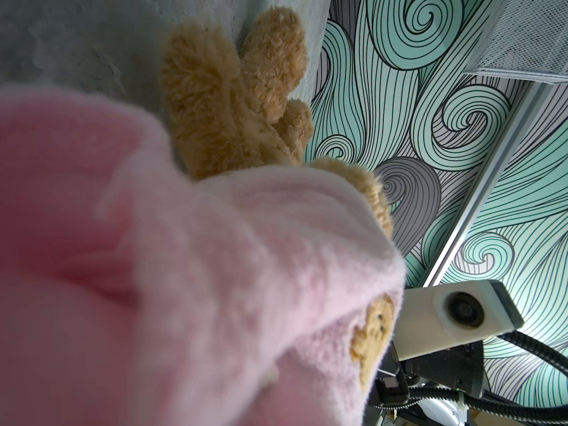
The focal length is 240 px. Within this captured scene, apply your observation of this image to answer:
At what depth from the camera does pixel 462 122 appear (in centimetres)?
57.4

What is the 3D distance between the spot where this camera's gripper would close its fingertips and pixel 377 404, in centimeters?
15.5

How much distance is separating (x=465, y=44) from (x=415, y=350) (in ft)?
1.960

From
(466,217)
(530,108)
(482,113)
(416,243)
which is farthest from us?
(416,243)

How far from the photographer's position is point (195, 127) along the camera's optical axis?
5.30 inches

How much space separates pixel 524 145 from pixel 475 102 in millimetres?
127

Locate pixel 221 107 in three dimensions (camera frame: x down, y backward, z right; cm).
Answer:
(-5.7, -13.8, -3.7)

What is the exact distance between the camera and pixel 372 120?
0.618 metres

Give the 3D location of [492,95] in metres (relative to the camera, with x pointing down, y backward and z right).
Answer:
(-0.227, -0.546, 0.428)

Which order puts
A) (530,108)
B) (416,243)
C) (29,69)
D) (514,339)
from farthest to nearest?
(416,243) > (530,108) > (514,339) > (29,69)

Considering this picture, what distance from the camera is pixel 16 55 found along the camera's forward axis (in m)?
0.084

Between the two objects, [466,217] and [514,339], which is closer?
[514,339]

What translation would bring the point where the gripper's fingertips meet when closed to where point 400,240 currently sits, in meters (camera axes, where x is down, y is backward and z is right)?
(0.019, -0.607, 0.331)

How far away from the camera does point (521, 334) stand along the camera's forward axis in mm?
159

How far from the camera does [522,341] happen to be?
0.157 meters

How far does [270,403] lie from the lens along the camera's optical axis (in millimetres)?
59

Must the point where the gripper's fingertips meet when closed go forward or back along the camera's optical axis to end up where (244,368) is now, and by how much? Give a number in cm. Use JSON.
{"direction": "back", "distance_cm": 3.6}

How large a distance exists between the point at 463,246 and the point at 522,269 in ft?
0.432

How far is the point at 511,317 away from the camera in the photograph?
0.503ft

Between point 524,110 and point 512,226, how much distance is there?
24.4 cm

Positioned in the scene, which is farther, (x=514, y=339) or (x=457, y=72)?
(x=457, y=72)

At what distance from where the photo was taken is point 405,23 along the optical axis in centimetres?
54.1

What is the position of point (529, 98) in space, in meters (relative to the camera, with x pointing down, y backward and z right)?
(-0.201, -0.506, 0.461)

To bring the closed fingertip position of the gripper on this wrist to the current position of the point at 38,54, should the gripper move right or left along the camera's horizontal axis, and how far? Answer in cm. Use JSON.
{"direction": "left", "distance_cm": 9.1}

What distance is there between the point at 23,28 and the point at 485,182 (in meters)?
0.735

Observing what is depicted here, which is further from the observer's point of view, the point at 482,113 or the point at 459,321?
the point at 482,113

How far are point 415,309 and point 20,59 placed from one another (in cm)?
25.8
